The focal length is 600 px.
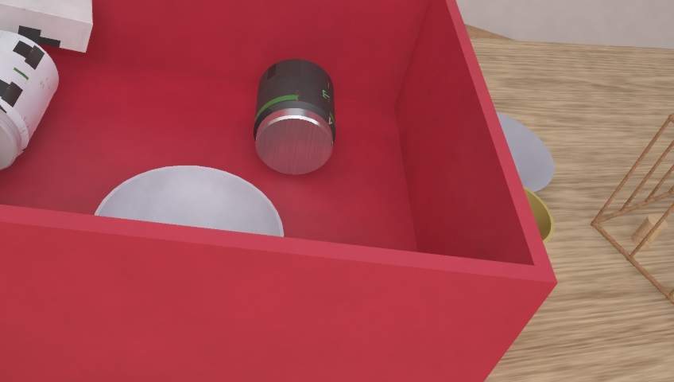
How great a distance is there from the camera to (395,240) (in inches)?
22.58

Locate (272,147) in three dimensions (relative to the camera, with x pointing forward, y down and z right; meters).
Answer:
(0.577, -0.041, -0.062)

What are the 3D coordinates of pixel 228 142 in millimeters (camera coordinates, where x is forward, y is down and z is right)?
(624, -50, -112)

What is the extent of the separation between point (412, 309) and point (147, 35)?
45.8cm

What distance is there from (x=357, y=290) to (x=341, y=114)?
1.265 feet

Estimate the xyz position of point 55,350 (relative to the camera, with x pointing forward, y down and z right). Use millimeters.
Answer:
(377, 99, -176)

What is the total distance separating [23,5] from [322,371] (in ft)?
1.375

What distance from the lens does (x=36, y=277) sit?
0.326 metres

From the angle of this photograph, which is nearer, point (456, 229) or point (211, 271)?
point (211, 271)

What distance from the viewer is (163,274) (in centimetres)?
32.8

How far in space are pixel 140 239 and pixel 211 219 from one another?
0.232m

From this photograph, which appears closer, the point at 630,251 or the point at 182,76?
the point at 630,251

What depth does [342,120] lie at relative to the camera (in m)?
0.692

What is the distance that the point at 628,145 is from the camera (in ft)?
2.579

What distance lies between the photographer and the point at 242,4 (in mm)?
635

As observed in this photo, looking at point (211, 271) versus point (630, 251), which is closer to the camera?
point (211, 271)

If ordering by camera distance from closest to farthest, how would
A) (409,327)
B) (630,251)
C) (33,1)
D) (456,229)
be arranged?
(409,327) → (456,229) → (33,1) → (630,251)

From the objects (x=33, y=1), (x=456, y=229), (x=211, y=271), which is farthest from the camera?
(x=33, y=1)

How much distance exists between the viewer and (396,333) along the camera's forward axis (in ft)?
1.231

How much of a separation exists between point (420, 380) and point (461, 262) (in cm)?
12.0

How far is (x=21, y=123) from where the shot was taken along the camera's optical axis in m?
0.510

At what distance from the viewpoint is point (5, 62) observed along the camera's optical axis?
518 millimetres

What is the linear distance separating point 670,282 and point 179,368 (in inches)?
19.49
